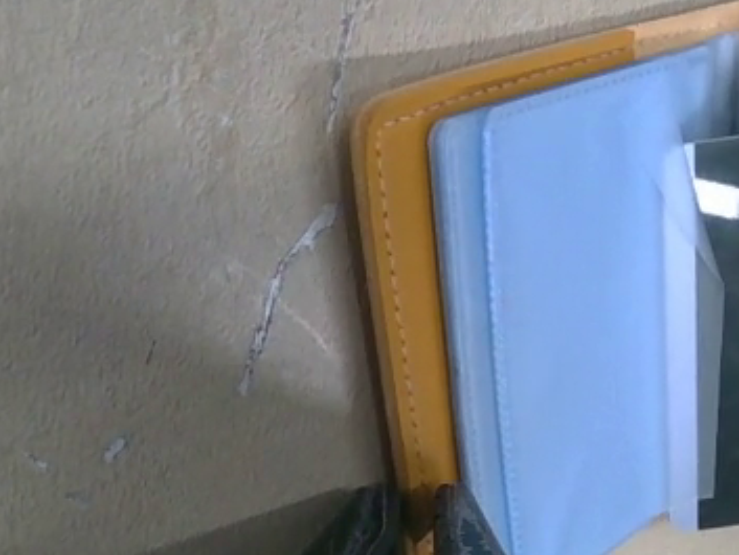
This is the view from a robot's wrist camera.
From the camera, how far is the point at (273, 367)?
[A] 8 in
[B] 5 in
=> [B] 5 in
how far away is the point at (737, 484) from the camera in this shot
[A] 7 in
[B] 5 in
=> [A] 7 in
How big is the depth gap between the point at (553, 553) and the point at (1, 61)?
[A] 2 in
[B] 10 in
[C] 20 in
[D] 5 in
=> [A] 2 in
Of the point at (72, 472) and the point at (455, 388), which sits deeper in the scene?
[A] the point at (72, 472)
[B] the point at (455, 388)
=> [B] the point at (455, 388)
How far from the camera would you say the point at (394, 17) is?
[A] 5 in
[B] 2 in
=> [A] 5 in
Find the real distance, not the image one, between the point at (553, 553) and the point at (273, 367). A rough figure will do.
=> 3 in.
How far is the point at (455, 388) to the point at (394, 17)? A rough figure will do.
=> 2 in.
